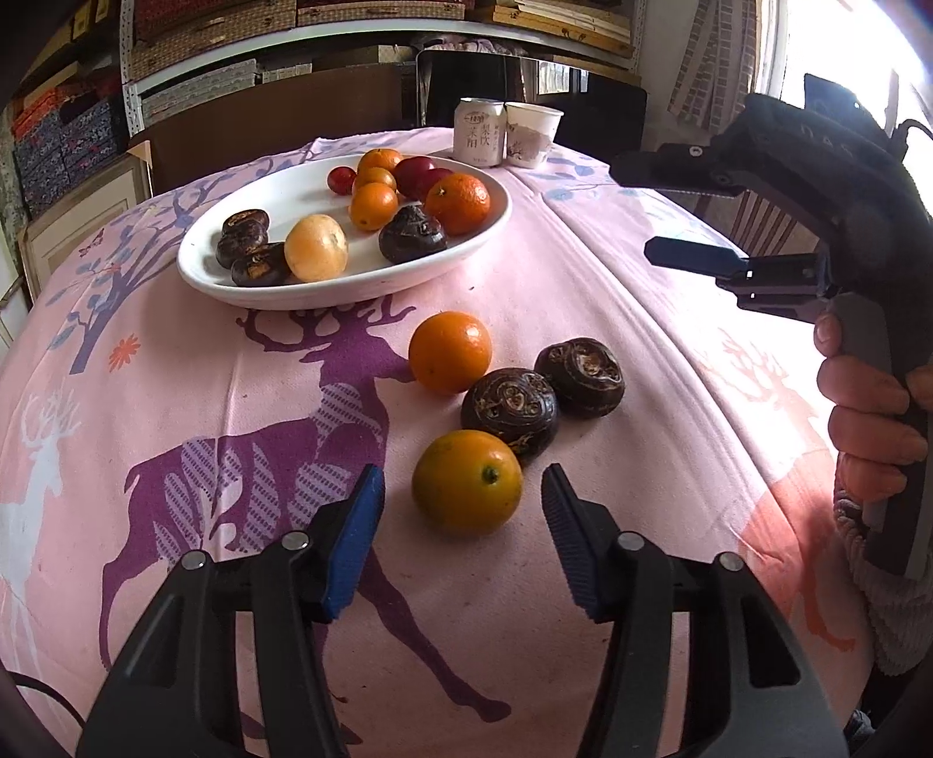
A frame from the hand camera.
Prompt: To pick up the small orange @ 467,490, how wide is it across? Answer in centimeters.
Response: 3.4

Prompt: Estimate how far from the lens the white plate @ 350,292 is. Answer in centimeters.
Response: 16.5

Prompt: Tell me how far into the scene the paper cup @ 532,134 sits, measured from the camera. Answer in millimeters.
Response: 354

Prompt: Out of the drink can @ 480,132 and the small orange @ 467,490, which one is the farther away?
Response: drink can

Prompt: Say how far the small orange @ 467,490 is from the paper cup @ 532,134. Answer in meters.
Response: 0.429

